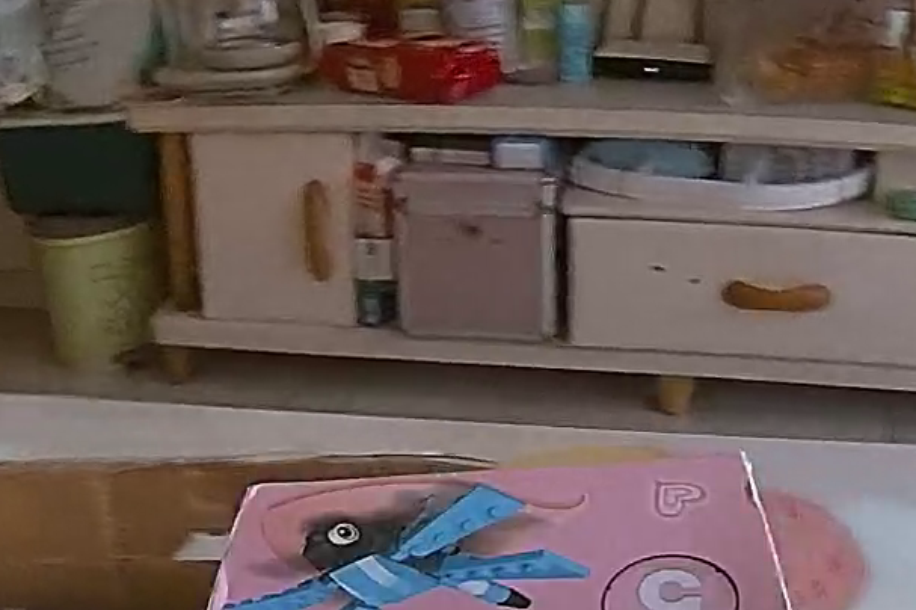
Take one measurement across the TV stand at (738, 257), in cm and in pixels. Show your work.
Real size ≈ 35.6 cm
Endpoints: (730, 379), (749, 108)
Size in the image = √((749 − 730)² + (379 − 108)²) = 272 px
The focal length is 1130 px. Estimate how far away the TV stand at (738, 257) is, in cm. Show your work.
Distance from the camera = focal length × real size / size in the image = 1130 × 35.6 / 272 = 147.9 cm
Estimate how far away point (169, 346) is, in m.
1.61
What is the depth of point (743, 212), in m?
1.39
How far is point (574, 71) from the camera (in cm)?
151.1
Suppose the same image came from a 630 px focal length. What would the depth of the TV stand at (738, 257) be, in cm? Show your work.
Distance from the camera = focal length × real size / size in the image = 630 × 35.6 / 272 = 82.5 cm
